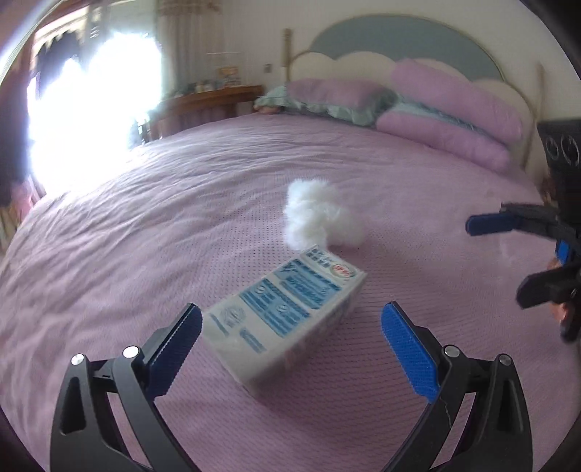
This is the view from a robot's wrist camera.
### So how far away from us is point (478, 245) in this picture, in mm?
Depth: 259 mm.

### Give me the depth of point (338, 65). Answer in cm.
114.7 cm.

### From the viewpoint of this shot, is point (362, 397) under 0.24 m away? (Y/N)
Y

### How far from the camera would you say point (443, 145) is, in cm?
It's about 66.9 cm away.

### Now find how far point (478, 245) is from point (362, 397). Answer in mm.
Looks like 295 mm.

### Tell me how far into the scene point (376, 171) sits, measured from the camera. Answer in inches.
It's roughly 18.6 in from the lens.

